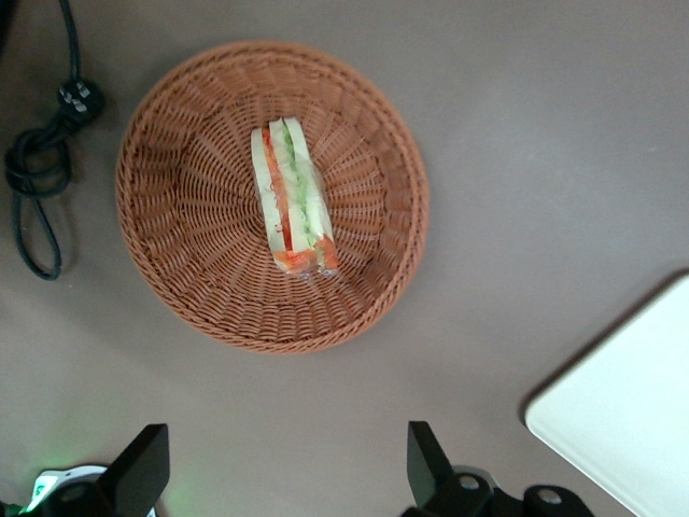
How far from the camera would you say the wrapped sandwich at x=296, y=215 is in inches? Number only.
13.0
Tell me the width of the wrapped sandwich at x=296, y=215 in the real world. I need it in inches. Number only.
2.0
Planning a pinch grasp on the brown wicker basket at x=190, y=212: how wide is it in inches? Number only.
11.4
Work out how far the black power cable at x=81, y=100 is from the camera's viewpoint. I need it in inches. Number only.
15.4
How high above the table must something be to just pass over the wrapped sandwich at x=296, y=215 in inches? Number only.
5.2
